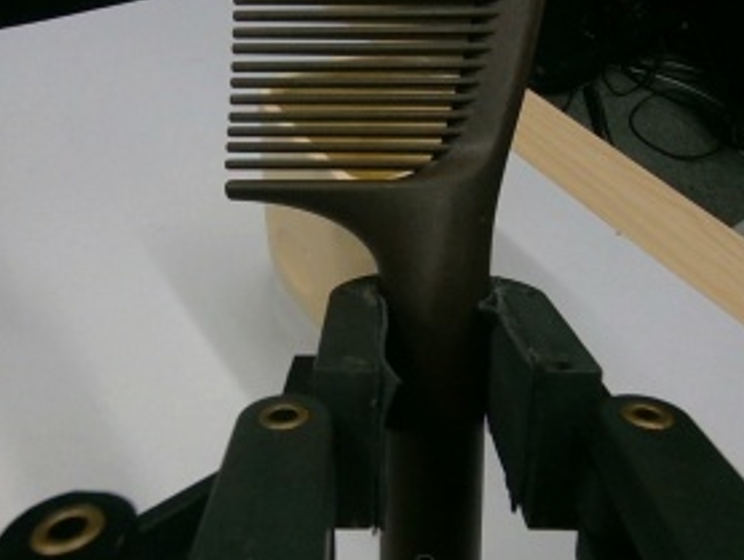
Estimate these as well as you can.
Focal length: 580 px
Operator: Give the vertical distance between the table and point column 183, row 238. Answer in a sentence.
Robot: Relative to the table, the height of point column 183, row 238 is 0.0 cm.
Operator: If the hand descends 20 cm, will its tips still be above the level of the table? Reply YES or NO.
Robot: NO
